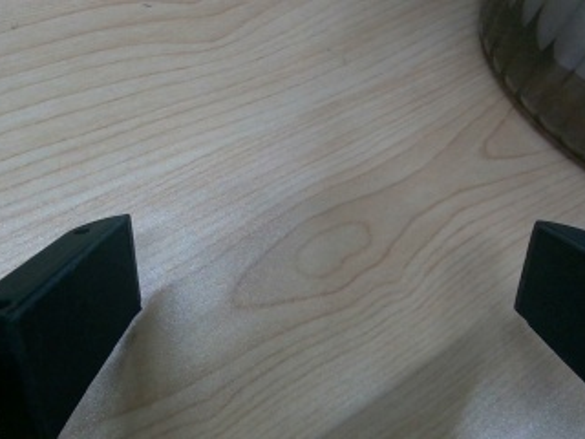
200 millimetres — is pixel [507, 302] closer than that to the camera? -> Yes
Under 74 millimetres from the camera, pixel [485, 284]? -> No
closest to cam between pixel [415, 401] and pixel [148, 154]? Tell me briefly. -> Should be pixel [415, 401].
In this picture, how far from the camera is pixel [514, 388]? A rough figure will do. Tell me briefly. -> About 99 millimetres from the camera.
